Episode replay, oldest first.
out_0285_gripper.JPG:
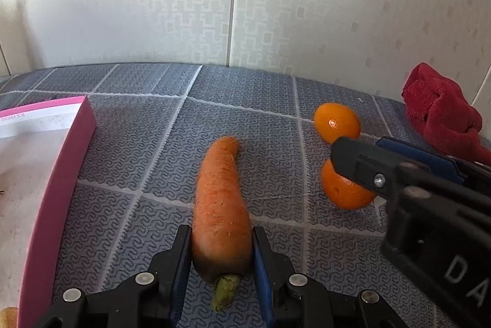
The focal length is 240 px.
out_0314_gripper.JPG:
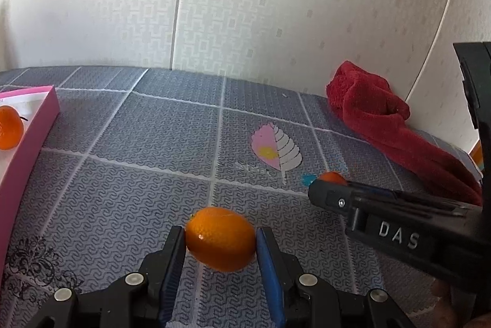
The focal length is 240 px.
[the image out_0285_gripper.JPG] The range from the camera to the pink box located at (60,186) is 0.124 meters.
